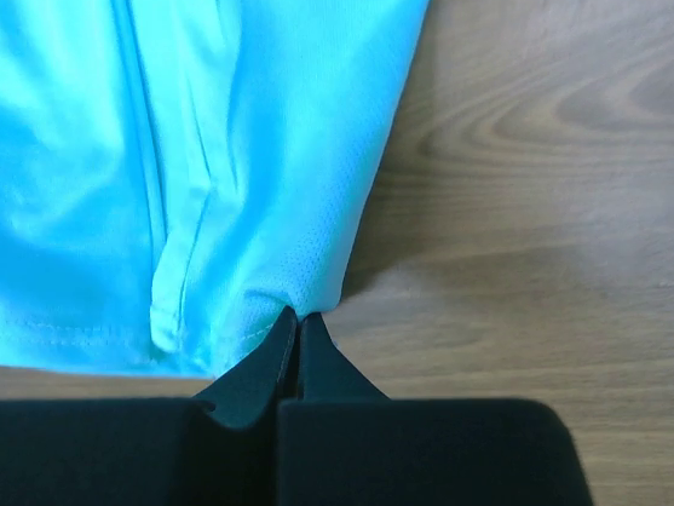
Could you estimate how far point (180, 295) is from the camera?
0.208 m
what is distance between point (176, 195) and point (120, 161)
0.029 m
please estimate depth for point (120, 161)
0.205 m
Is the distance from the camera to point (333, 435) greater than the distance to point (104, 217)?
No
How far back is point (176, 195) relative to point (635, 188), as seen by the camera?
0.048 m
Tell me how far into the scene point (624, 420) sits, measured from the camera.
0.181 m
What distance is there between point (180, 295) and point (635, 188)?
0.179 m
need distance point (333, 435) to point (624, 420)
0.191 m
